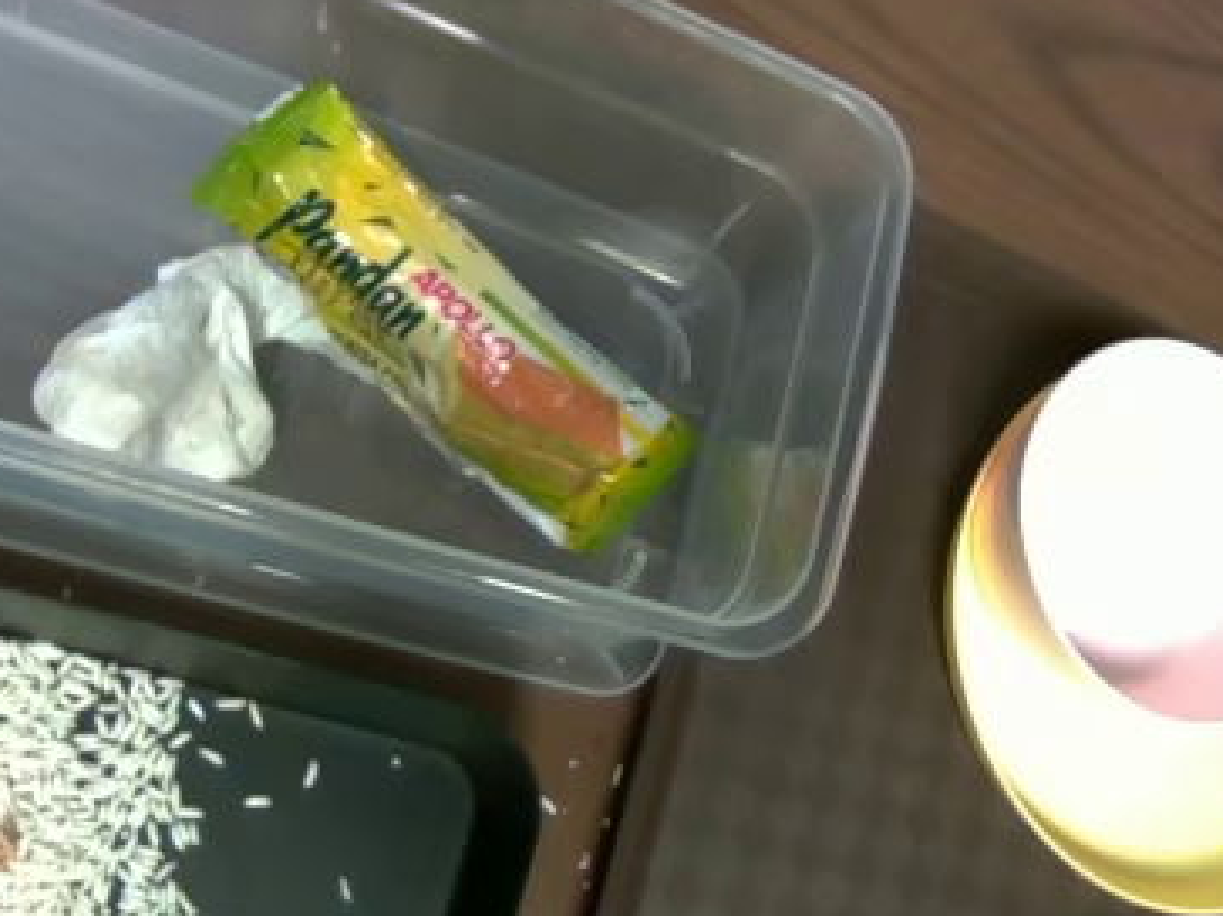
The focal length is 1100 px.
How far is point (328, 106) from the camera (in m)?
0.260
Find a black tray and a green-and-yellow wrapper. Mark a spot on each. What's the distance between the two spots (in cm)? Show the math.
Black tray: at (412, 823), depth ≈ 28.7 cm
Green-and-yellow wrapper: at (517, 399), depth ≈ 29.7 cm
Gap in the image plane ≈ 11.6 cm
Depth gap = 29.7 − 28.7 = 1.0 cm
Straight-line distance = √(gap in the image plane² + depth gap²) = √(11.6² + 1.0²) = 11.6 cm
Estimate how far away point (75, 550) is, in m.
0.264
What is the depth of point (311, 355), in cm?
28.3
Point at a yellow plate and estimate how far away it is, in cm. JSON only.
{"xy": [1190, 809], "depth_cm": 37.2}
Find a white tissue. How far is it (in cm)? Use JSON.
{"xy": [149, 392], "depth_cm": 24.6}
